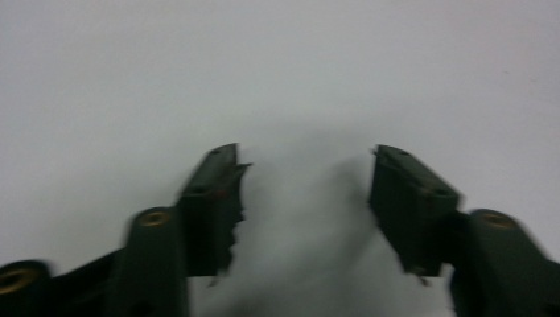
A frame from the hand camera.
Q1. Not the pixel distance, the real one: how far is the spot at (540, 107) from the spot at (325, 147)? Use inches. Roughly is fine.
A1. approximately 5 inches

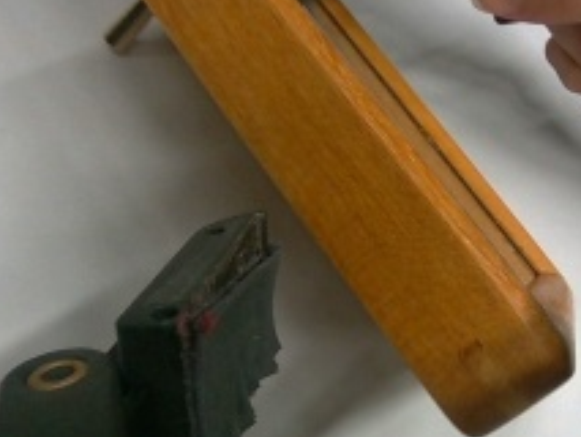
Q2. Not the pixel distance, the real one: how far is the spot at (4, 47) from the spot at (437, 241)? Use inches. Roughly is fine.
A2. approximately 6 inches

